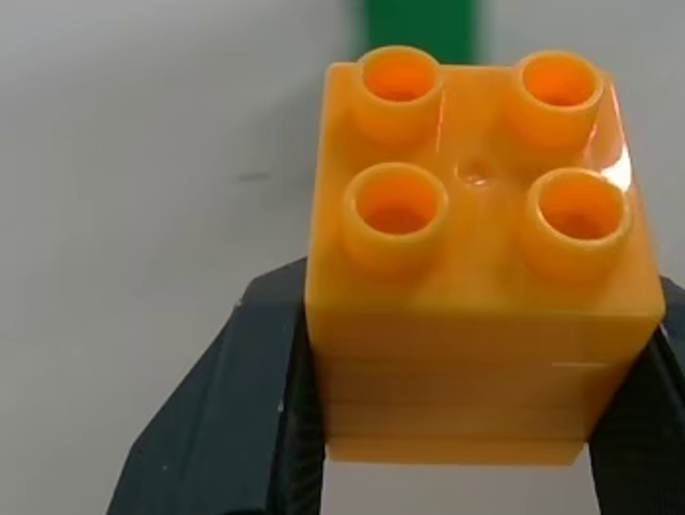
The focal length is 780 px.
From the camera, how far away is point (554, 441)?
8.6 centimetres

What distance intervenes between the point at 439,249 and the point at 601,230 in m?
0.016

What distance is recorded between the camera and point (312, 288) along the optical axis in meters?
0.073

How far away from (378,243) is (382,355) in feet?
0.044

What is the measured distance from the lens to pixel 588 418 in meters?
0.083

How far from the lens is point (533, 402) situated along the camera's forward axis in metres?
0.081

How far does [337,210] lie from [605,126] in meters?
0.031

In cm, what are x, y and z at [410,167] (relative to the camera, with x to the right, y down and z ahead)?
(0.7, -0.9, 7.3)

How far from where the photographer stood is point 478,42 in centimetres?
19.7

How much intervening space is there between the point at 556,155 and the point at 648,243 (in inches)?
0.53

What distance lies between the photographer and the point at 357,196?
7.2 centimetres

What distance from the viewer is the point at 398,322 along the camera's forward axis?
7.2 cm

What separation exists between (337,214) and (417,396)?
21 millimetres

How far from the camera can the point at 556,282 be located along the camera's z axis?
0.071 m

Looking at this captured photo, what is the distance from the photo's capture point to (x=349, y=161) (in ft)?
0.266

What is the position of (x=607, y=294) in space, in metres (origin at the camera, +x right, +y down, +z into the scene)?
(0.025, 0.003, 0.070)

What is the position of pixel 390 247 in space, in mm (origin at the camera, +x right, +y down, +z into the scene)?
(4, -1, 69)
